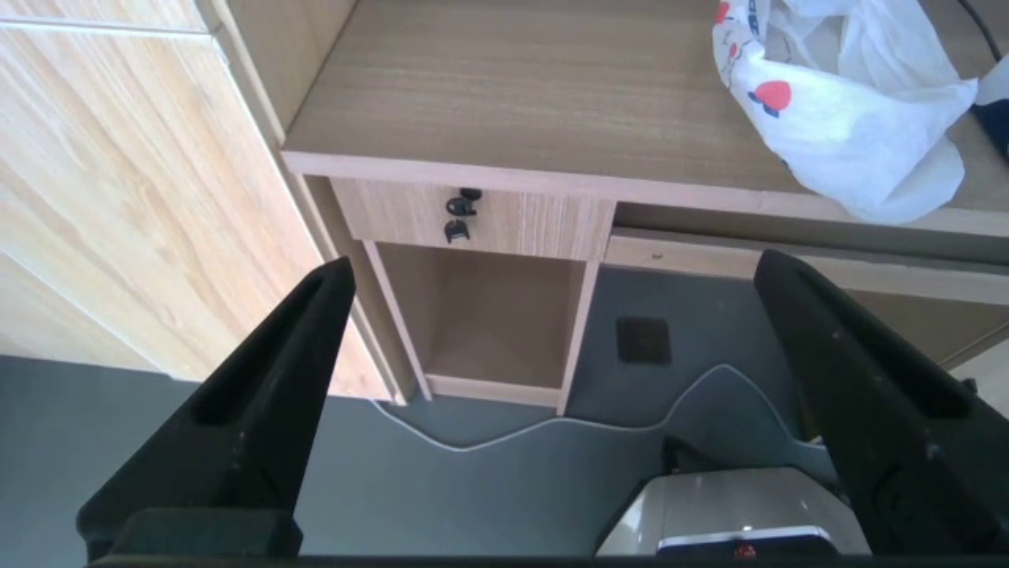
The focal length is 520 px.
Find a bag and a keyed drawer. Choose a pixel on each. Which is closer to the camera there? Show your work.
Bag: pixel (853, 95), depth ≈ 38.8 cm
Keyed drawer: pixel (524, 223), depth ≈ 54.4 cm
Compare the depths: 38.8 < 54.4
Answer: bag
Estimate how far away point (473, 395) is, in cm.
103.7
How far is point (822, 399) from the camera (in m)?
0.105
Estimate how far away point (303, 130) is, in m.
0.492
